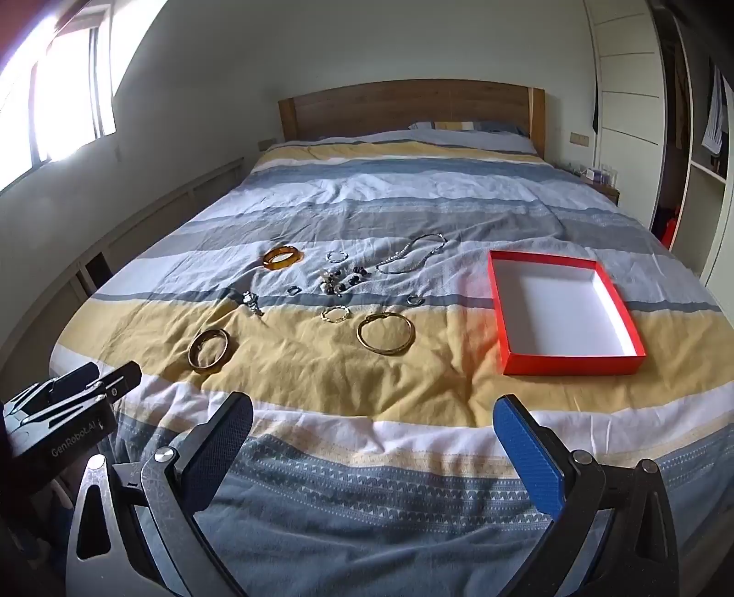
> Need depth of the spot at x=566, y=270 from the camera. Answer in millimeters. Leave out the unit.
383
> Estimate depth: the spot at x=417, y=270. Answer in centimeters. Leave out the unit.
45.6
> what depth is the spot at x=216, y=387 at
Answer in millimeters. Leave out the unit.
302
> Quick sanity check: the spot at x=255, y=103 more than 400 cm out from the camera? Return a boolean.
False
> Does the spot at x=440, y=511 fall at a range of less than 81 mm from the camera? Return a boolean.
False
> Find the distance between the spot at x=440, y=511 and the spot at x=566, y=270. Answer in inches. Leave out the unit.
15.9
